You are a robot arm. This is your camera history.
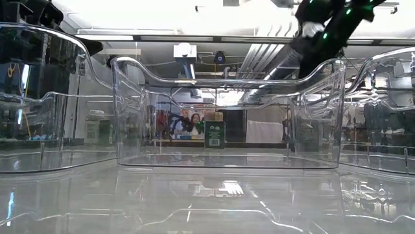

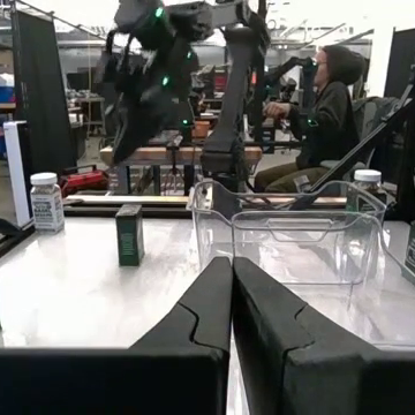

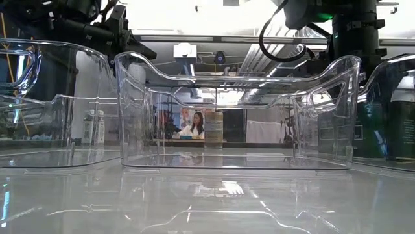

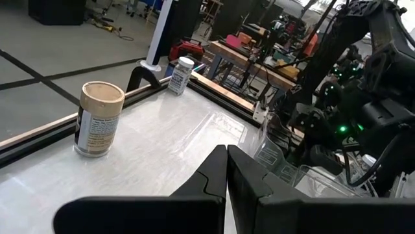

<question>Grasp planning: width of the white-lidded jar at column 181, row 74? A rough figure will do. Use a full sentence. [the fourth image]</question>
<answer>A grasp on the white-lidded jar at column 181, row 74 requires a jaw opening of about 50 mm.</answer>
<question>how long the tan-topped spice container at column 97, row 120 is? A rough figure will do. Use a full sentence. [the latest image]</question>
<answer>In real life, the tan-topped spice container at column 97, row 120 is about 122 mm long.</answer>
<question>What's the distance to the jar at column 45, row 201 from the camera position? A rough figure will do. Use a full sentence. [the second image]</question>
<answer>The camera is separated from the jar at column 45, row 201 by 681 mm.</answer>
